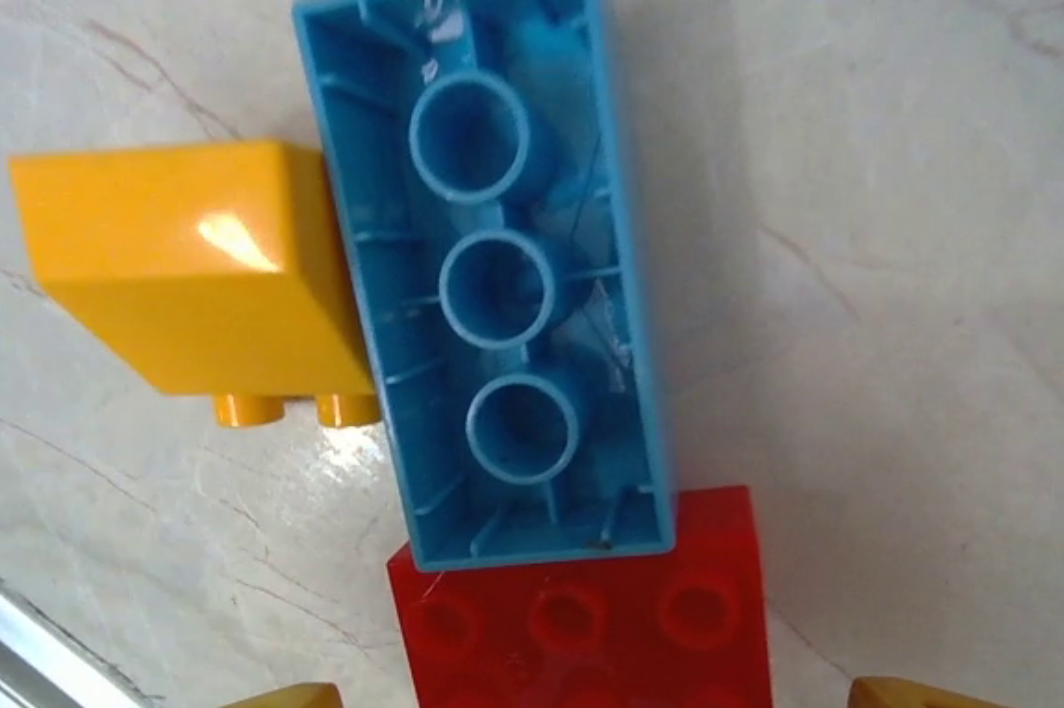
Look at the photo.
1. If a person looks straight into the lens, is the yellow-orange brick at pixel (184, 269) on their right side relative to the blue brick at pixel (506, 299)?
Yes.
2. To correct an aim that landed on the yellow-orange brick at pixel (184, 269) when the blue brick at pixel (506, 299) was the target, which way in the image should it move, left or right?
Right.
